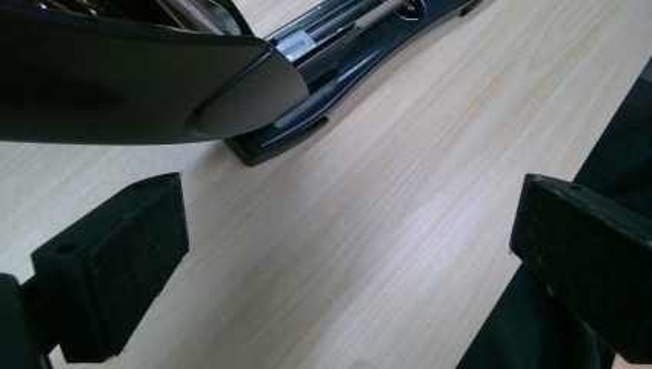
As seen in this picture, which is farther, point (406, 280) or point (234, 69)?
point (406, 280)

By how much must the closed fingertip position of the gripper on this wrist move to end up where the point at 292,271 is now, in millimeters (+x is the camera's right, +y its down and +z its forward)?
(-26, 40, 51)

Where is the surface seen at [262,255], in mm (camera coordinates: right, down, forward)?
(-31, 34, 162)

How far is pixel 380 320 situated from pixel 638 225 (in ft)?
0.392

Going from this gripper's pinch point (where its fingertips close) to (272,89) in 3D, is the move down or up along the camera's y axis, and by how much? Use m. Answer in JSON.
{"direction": "up", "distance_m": 0.035}

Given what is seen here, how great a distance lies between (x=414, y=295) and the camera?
0.170m

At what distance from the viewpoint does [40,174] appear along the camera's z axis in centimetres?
15.3

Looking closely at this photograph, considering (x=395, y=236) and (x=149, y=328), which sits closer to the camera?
(x=149, y=328)

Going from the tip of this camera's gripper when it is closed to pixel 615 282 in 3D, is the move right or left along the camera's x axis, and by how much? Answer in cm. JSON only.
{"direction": "right", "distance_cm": 4.8}

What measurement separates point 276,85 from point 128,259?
0.071m

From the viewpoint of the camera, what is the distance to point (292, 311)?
157 millimetres

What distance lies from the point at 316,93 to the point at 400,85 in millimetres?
59

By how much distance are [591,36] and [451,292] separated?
0.760 ft

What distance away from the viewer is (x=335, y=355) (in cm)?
15.5

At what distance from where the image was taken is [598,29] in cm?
25.6

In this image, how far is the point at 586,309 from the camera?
7.3cm

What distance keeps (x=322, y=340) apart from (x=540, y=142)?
182 millimetres

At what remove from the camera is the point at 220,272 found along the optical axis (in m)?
0.156

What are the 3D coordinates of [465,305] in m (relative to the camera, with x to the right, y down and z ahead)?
(0.073, 0.063, 0.174)

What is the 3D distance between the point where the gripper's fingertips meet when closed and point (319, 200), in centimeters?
6.5

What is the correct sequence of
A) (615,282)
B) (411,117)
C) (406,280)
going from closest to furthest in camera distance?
(615,282), (406,280), (411,117)

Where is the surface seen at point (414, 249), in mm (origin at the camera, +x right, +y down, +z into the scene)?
(47, 35, 177)

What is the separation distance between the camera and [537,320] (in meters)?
0.195

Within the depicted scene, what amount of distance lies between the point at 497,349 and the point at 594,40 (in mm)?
239

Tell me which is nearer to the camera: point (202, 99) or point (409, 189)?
point (202, 99)

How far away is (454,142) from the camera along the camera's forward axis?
0.659 feet

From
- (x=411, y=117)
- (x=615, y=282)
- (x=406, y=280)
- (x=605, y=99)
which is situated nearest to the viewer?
(x=615, y=282)
